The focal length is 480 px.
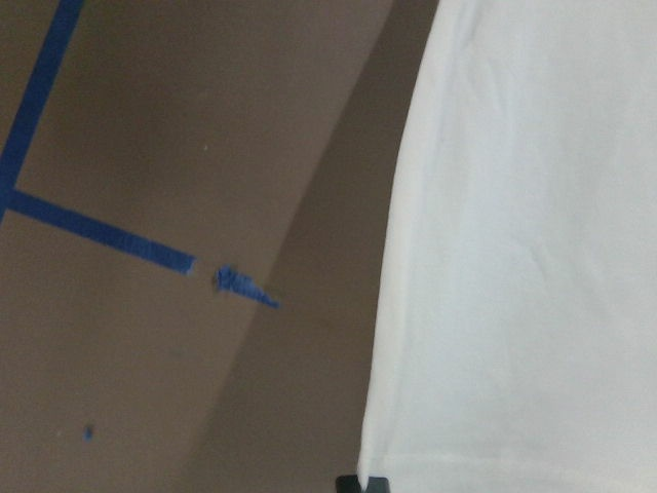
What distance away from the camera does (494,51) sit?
262 millimetres

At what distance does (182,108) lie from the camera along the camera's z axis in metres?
0.247

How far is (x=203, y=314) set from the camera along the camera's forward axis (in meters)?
0.257

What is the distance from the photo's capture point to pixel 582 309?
27.5 centimetres

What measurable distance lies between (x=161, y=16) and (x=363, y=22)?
0.104m

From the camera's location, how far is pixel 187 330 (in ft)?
0.841

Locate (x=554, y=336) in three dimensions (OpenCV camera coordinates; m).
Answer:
(0.129, 0.050, 0.273)

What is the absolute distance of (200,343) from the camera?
258 mm

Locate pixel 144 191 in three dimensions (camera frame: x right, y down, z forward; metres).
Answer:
(-0.096, -0.030, 0.248)

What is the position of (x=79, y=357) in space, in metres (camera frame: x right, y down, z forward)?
(-0.131, 0.057, 0.251)

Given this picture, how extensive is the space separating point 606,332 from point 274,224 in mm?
200

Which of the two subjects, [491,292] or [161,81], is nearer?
[161,81]

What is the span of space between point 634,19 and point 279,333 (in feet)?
0.883

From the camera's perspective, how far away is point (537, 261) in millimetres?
272

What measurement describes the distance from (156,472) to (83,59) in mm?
222

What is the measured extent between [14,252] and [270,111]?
5.89 inches

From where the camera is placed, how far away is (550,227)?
0.896 ft

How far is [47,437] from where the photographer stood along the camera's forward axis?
25.3 centimetres

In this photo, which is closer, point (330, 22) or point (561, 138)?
point (330, 22)

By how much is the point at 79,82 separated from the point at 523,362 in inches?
10.96
